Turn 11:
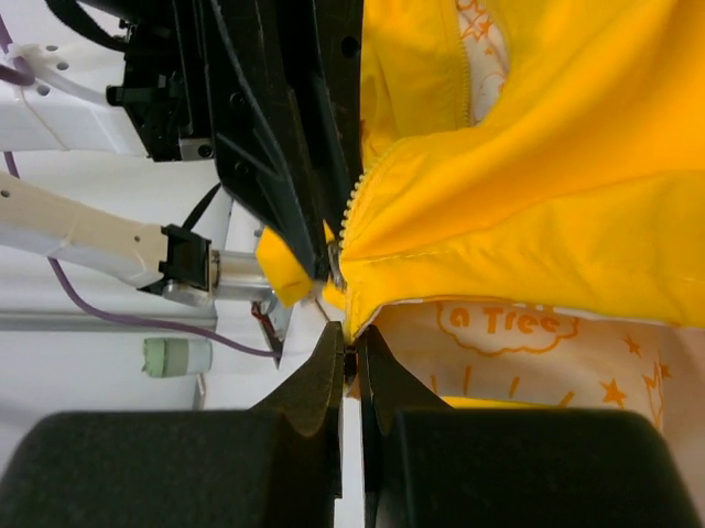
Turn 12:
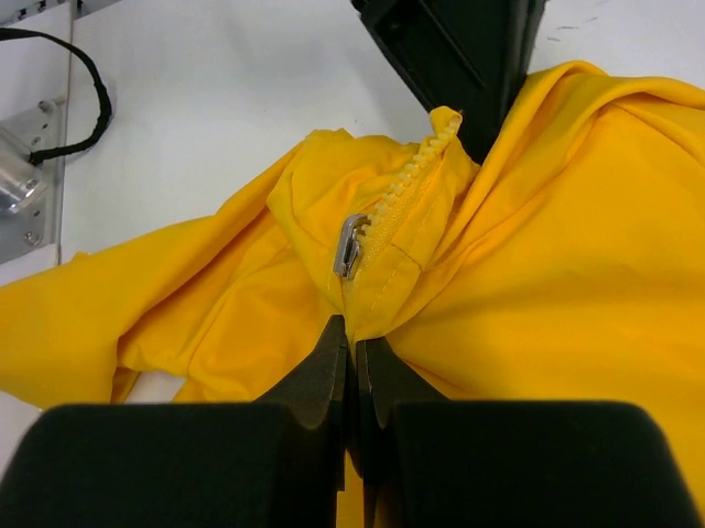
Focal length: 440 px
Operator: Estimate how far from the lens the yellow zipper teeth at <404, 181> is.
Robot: approx. 13.3 cm
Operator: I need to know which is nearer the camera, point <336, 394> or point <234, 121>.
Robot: point <336, 394>
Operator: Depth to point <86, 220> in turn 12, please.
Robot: approx. 38.3 cm
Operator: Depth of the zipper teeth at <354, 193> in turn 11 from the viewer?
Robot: approx. 14.9 cm
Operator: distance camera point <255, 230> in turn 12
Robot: approx. 28.5 cm
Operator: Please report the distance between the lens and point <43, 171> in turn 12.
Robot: approx. 41.4 cm
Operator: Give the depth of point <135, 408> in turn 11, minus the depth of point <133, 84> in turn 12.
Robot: 55.5 cm
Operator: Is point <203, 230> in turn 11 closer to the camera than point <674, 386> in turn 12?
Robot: nope
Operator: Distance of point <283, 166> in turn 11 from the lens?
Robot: approx. 14.7 cm
